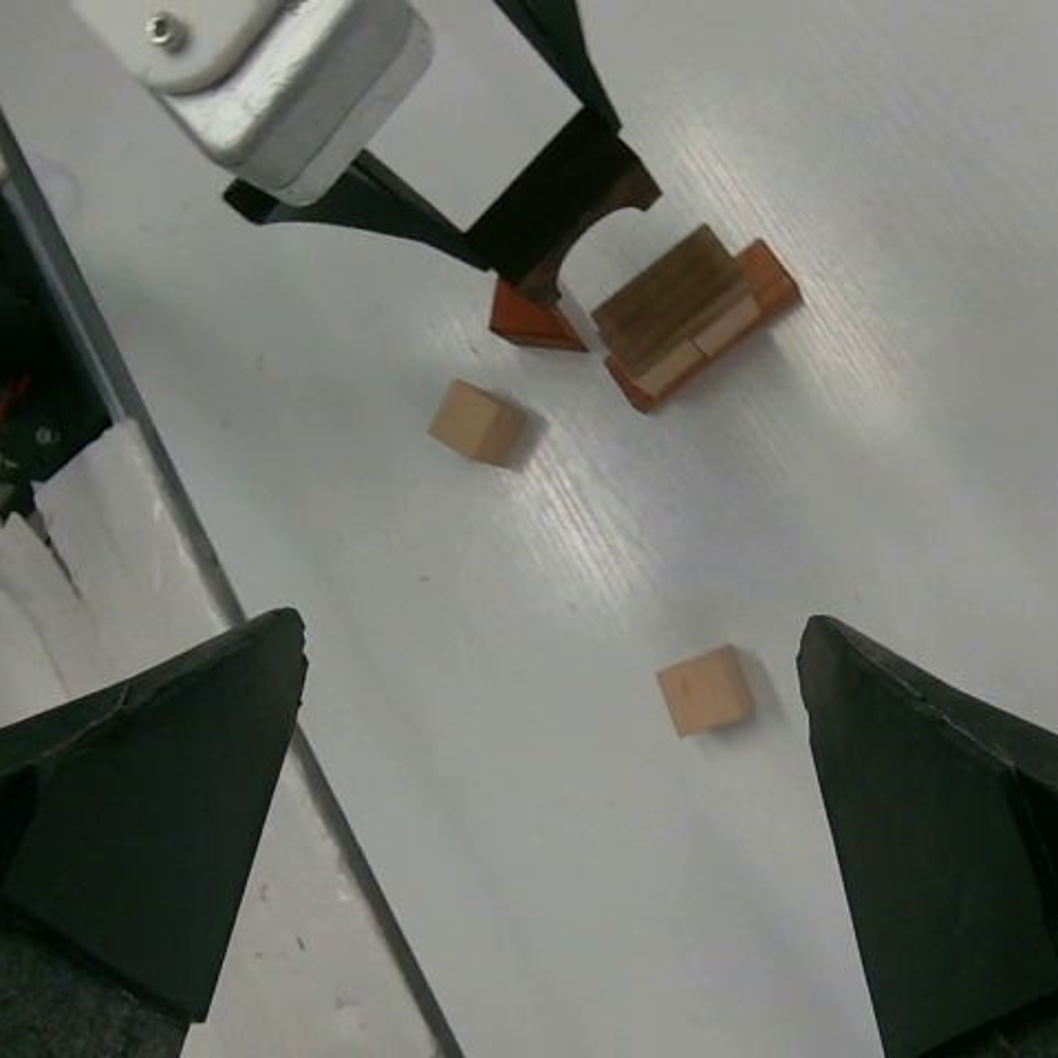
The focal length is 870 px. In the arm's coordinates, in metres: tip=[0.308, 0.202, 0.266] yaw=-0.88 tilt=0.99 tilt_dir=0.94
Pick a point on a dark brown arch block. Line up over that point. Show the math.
Dark brown arch block: pixel (574, 203)
Where the gripper would land: (776, 605)
Offset right in the image ≈ -0.042 m
Offset up in the image ≈ 0.132 m
Image right, in the arm's axes = (cos(yaw), sin(yaw)) = (cos(-0.88), sin(-0.88)) = (0.637, -0.771)
Image up, in the arm's axes = (-sin(yaw), cos(yaw)) = (0.771, 0.637)
Move = offset right × image right + offset up × image up = -0.042 × (0.637, -0.771) + 0.132 × (0.771, 0.637) = (0.075, 0.116) m
Target = tip + move = (0.308, 0.202) + (0.075, 0.116) = (0.383, 0.318) m
Length of the move = √(0.075² + 0.116²) = 0.138 m
Lined up to begin with (within 0.02 m)? 0.138 ≥ 0.02, so no
